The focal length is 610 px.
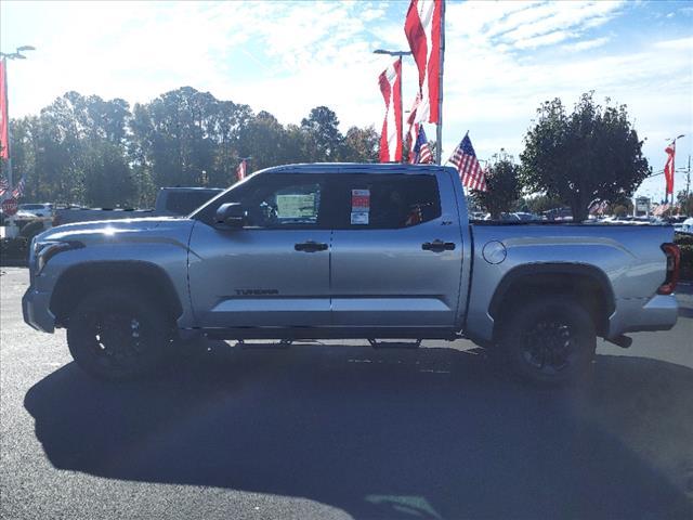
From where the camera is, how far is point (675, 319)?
18.2 ft

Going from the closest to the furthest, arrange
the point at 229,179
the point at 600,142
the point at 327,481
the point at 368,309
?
the point at 327,481 < the point at 368,309 < the point at 600,142 < the point at 229,179

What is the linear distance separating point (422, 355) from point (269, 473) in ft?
11.5

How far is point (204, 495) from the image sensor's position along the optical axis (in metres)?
3.60

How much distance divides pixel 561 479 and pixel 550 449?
51cm

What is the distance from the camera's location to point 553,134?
969 inches

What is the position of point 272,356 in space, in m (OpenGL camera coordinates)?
(-0.86, -1.12, -7.03)

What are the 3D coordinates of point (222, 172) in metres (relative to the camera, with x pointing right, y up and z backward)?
(-14.12, 9.92, -69.12)

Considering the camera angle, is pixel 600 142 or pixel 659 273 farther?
pixel 600 142

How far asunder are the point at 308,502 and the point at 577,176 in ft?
77.6

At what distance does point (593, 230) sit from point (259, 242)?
3.05 m

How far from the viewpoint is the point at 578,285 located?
223 inches

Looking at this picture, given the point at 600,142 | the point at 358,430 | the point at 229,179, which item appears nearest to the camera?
the point at 358,430

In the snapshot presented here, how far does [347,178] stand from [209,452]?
2.76 meters

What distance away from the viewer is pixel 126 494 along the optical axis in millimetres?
3598

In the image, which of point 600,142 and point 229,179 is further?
point 229,179

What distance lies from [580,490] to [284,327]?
2.85 meters

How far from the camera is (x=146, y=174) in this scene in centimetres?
5919

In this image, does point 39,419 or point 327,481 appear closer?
point 327,481

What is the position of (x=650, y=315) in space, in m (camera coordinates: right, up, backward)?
(2.78, -0.51, -5.56)

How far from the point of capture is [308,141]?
222 feet

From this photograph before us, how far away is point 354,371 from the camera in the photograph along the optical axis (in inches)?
252

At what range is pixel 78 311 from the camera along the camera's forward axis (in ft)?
18.5
